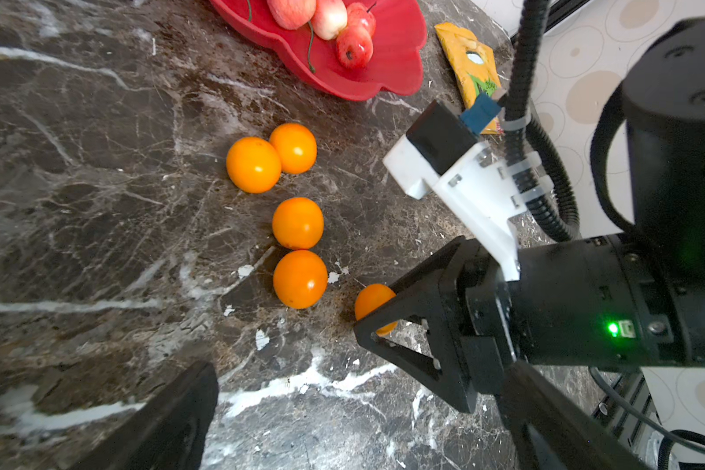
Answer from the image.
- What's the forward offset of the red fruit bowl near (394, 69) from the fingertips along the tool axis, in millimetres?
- around 255 mm
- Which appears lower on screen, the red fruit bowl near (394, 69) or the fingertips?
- the fingertips
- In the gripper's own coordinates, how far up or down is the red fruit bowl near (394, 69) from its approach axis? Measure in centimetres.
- up 7.1 cm
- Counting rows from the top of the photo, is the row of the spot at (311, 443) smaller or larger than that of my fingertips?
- larger
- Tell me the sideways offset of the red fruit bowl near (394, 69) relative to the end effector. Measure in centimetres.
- right 3.5 cm
